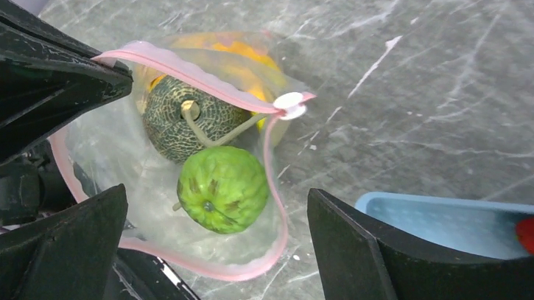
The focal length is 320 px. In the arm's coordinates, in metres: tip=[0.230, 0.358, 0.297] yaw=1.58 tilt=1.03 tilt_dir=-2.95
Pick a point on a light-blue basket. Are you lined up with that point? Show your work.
Light-blue basket: at (468, 225)
Going straight down, the gripper lands at: (258, 194)
Error right in the image ≈ 0.202 m
Error up in the image ≈ -0.035 m
Image right, in the arm's axes = (cos(yaw), sin(yaw)) = (cos(1.58), sin(1.58)) = (-0.009, 1.000)
Image up, in the arm's axes = (-sin(yaw), cos(yaw)) = (-1.000, -0.009)
Move = error right * image right + error up * image up = 0.202 * (-0.009, 1.000) + (-0.035) * (-1.000, -0.009) = (0.033, 0.202) m
New position = tip + move = (0.230, 0.358) + (0.033, 0.202) = (0.263, 0.560) m
Length of the move = sqrt(0.033^2 + 0.202^2) = 0.205 m
Lined up (within 0.02 m)? 0.205 >= 0.02, so no
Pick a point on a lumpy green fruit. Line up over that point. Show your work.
Lumpy green fruit: at (222, 189)
Going straight down, the gripper lands at: (258, 194)
Error right in the image ≈ -0.024 m
Error up in the image ≈ 0.004 m
Image right, in the arm's axes = (cos(yaw), sin(yaw)) = (cos(1.58), sin(1.58)) = (-0.009, 1.000)
Image up, in the arm's axes = (-sin(yaw), cos(yaw)) = (-1.000, -0.009)
Move = error right * image right + error up * image up = -0.024 * (-0.009, 1.000) + 0.004 * (-1.000, -0.009) = (-0.004, -0.024) m
New position = tip + move = (0.230, 0.358) + (-0.004, -0.024) = (0.226, 0.334) m
Length of the move = sqrt((-0.004)^2 + (-0.024)^2) = 0.024 m
Lined up to begin with (within 0.02 m)? 0.024 >= 0.02, so no
